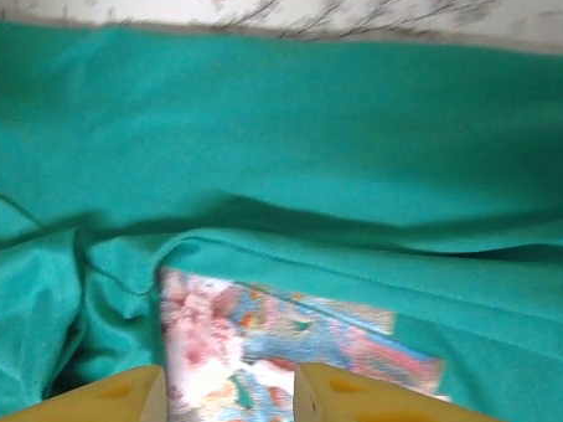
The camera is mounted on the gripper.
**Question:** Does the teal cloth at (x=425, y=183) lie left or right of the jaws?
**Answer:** right

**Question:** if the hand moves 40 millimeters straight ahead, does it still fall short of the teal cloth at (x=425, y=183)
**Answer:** yes

